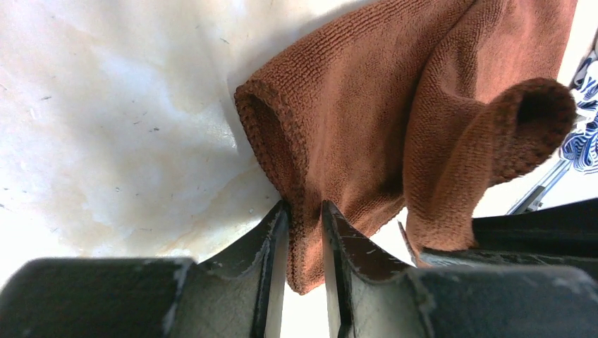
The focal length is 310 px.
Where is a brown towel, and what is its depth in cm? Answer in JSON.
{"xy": [383, 130], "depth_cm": 16.4}
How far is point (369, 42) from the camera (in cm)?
13.4
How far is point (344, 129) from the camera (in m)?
0.146
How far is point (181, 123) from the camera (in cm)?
10.5
